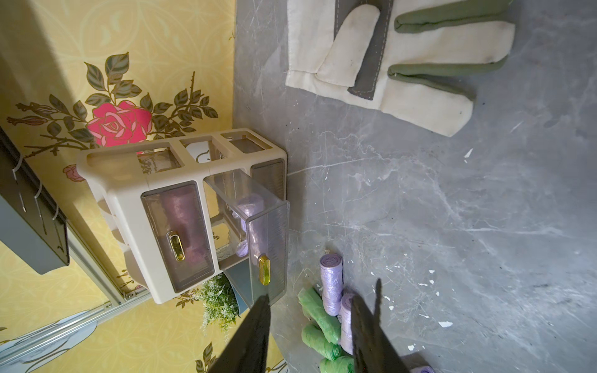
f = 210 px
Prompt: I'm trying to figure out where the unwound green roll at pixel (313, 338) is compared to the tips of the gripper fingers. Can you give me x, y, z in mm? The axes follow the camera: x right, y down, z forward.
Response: (19, 256, 362)

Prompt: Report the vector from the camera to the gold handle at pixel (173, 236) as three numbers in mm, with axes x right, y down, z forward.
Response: (-199, 69, 315)

